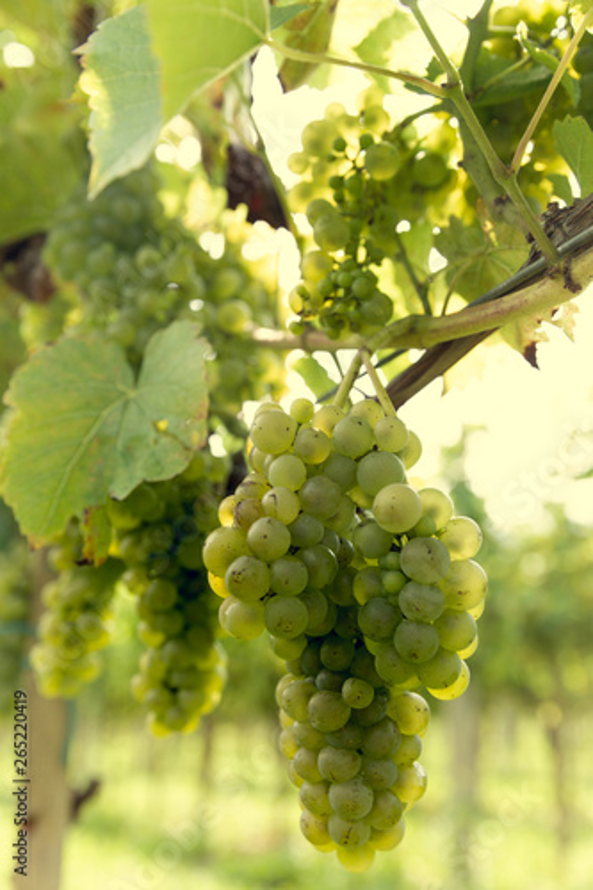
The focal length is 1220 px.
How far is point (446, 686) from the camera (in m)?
0.437
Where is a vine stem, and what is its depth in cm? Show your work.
Location: (358, 66)
Endpoints: (264, 43), (446, 89)
Size in the image = √((446 - 264)² + (89 - 43)²) = 188 px
True size ≈ 6.7 cm
Distance from the camera = focal length · true size / size in the image = 1220 · 6.7 / 188 = 43.5 cm
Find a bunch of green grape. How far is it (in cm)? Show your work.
Location: (349, 609)
Endpoints: (324, 406), (367, 865)
Size in the image = √((367 - 324)² + (865 - 406)²) = 461 px
True size ≈ 16.8 cm
Distance from the camera = focal length · true size / size in the image = 1220 · 16.8 / 461 = 44.5 cm
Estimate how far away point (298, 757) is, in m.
0.459
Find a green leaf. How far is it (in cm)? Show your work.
Location: (121, 97)
Endpoints: (114, 178), (125, 13)
Size in the image = √((125 - 114)² + (178 - 13)²) = 165 px
True size ≈ 5.6 cm
Distance from the camera = focal length · true size / size in the image = 1220 · 5.6 / 165 = 41.4 cm
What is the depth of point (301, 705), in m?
0.455
